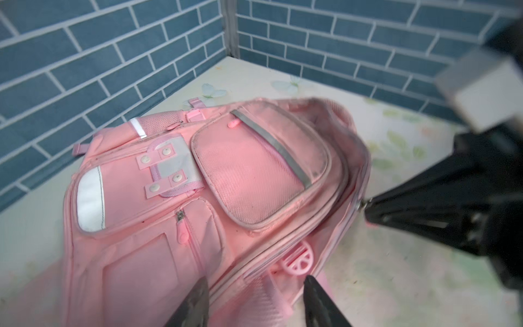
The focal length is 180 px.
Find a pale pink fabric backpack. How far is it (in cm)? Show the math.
Position in the image: (222, 193)
Edges: (64, 212), (356, 212)
Span in pixels = 356 - 64 = 292 px
Actual span ≈ 36.8 cm
Distance = focal length · actual span / span in pixels = 180 · 36.8 / 292 = 22.7 cm
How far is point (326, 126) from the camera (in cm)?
28.6
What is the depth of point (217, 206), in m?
0.236
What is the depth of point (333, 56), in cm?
51.5
